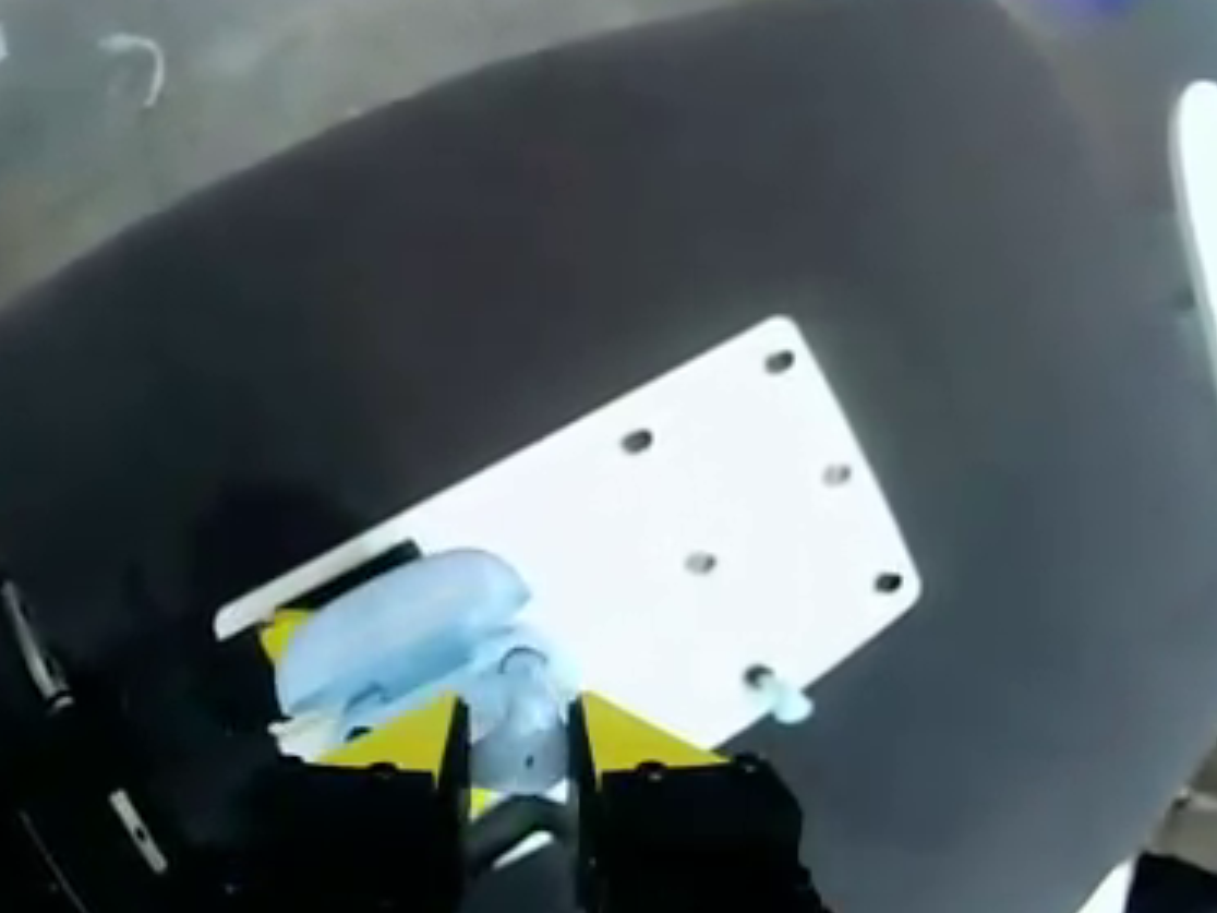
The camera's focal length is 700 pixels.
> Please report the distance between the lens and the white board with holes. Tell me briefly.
Roughly 0.295 m from the viewpoint.
